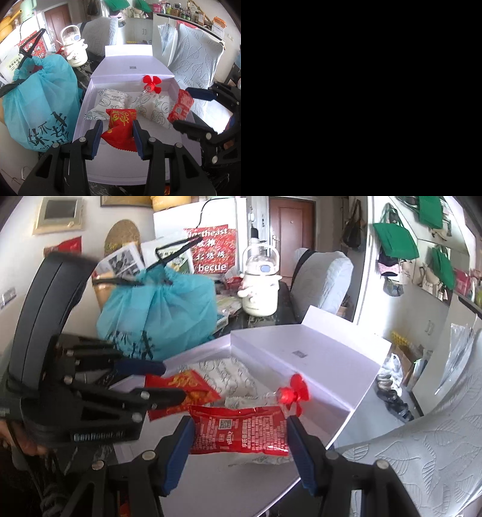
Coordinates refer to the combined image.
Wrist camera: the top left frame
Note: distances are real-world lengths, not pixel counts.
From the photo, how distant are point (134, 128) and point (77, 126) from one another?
10.3cm

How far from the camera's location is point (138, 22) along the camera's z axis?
151.0 cm

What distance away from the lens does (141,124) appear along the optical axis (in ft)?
0.644

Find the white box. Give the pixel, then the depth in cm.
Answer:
[84,108], 18.3 cm

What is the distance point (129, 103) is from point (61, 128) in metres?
0.150

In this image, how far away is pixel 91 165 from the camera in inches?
5.67

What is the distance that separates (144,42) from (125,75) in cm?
194.3

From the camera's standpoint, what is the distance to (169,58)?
128.4 cm

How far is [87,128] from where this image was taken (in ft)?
0.604

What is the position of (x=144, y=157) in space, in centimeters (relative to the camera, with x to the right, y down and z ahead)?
(2.3, 5.0, 6.2)

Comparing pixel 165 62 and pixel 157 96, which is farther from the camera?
pixel 165 62

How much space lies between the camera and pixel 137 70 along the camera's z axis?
0.236 metres

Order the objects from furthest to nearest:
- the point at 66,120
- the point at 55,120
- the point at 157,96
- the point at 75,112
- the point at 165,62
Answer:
1. the point at 165,62
2. the point at 157,96
3. the point at 75,112
4. the point at 66,120
5. the point at 55,120

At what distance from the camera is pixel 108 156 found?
0.157 metres

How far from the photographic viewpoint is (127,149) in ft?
0.340

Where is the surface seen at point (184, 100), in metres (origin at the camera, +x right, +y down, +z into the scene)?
(0.100, 0.005, 0.112)

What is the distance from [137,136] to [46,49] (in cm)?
89.6

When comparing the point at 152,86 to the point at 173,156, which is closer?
the point at 173,156
